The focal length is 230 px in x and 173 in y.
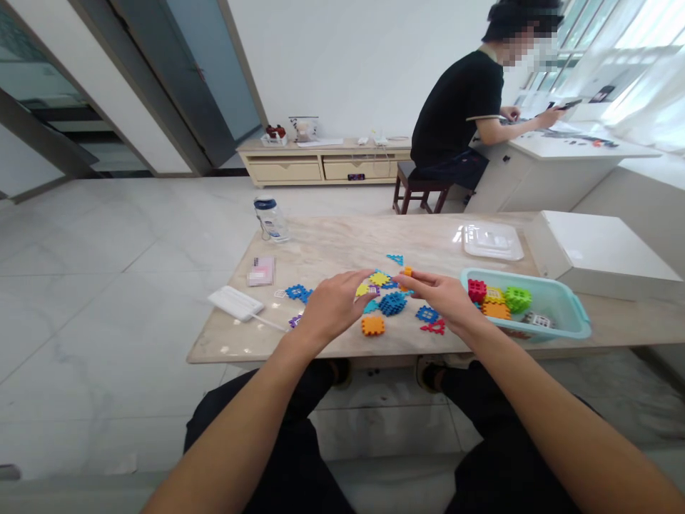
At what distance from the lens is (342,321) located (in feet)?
1.052

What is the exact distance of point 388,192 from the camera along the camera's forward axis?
1.909 m

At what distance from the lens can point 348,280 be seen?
354mm

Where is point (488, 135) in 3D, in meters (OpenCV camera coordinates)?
(0.620, -0.685, 0.892)

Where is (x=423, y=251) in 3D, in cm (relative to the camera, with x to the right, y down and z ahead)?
(28.7, -2.4, 77.2)

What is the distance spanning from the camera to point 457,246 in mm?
785

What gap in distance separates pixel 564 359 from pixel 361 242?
106.7 centimetres

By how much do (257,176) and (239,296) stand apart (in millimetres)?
1751

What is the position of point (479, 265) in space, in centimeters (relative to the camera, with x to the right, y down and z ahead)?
(45.8, 3.7, 71.6)

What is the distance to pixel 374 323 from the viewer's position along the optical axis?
0.549 meters

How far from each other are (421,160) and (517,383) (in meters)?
1.370

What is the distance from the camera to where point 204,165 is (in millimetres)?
2324

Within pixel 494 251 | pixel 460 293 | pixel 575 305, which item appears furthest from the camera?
pixel 494 251

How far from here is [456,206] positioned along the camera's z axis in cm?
172.7

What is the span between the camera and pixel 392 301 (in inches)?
23.32

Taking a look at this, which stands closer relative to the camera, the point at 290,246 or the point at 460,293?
the point at 460,293

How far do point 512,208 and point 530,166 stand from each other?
23.3 centimetres

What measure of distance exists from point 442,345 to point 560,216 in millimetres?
703

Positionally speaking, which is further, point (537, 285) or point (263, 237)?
point (263, 237)

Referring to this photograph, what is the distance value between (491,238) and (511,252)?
95 millimetres

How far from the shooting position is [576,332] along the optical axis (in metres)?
0.414

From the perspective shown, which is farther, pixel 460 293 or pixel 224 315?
pixel 224 315

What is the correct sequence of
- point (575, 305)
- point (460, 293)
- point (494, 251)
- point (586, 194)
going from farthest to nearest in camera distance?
1. point (586, 194)
2. point (494, 251)
3. point (575, 305)
4. point (460, 293)
